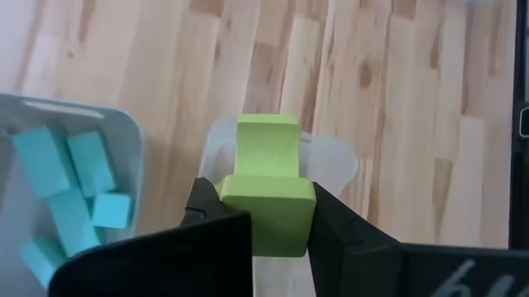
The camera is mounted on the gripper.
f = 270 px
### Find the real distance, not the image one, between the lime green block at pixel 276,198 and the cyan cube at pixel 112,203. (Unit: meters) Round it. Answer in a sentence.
Between the lime green block at pixel 276,198 and the cyan cube at pixel 112,203, the distance is 0.22 m.

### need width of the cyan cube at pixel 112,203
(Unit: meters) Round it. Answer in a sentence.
The cyan cube at pixel 112,203 is approximately 0.03 m in width.

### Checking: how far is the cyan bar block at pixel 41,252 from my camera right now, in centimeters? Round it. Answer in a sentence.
The cyan bar block at pixel 41,252 is at a depth of 23 cm.

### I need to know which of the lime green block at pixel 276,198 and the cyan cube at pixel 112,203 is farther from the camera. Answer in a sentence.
Between the lime green block at pixel 276,198 and the cyan cube at pixel 112,203, the one lying at greater depth is the cyan cube.

